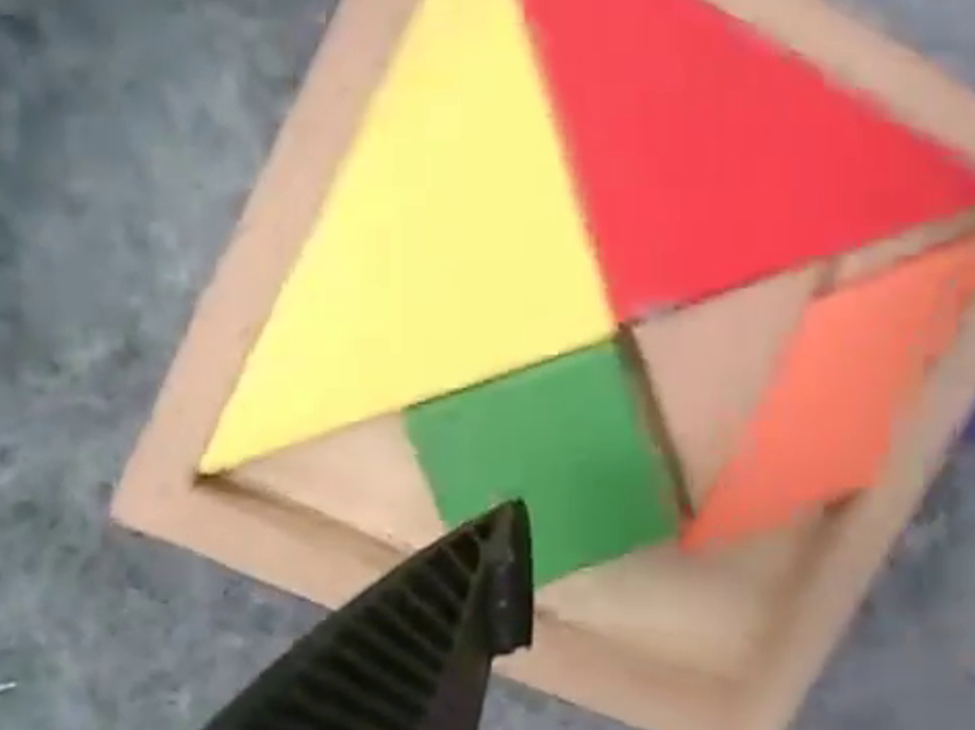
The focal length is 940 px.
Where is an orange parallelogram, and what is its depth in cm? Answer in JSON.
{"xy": [851, 390], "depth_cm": 15.5}
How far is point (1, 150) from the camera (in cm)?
14.0
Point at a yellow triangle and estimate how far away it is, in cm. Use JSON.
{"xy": [436, 243], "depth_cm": 14.2}
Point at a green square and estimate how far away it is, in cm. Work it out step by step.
Pixel: (540, 461)
Opposite edges: (438, 510), (657, 432)
Apparent span = sqrt((657 - 438)^2 + (510 - 432)^2) = 232 px
Physical span: about 3.7 cm
Depth = focal length * physical span / apparent span = 940 * 3.7 / 232 = 15.0 cm
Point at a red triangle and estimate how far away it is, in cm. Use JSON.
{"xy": [716, 139], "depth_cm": 14.4}
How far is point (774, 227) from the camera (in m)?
0.15
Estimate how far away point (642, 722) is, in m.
0.16
